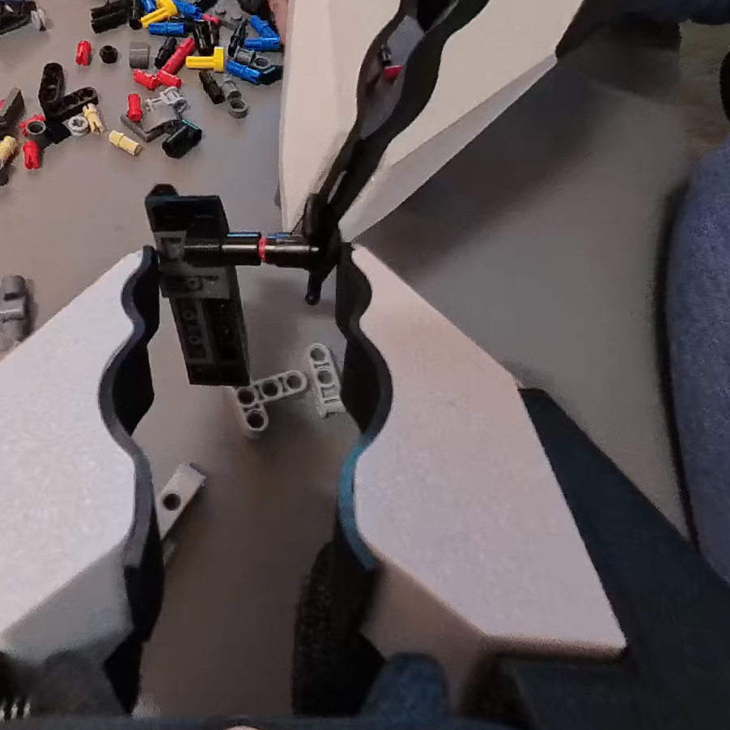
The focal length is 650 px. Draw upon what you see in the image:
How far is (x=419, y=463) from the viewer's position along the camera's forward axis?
0.277 feet

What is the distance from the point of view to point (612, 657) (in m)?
0.068

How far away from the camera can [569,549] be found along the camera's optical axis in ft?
0.253

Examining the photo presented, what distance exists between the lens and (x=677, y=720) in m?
0.064

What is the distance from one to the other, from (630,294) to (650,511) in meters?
0.195

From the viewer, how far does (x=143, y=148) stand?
236 mm

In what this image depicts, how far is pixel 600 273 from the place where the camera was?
0.869 ft

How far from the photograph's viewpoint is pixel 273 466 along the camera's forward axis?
19.7 cm

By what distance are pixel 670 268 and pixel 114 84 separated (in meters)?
0.224

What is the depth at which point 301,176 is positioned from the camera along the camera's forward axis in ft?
0.444

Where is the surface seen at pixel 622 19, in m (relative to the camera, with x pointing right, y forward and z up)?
(0.124, 0.347, 0.176)

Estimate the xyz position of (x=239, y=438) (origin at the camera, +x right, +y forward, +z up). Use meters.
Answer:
(-0.041, 0.198, -0.022)

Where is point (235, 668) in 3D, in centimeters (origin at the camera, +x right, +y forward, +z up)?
(-3.6, 17.1, -7.8)

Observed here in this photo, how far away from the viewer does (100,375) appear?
0.090 meters
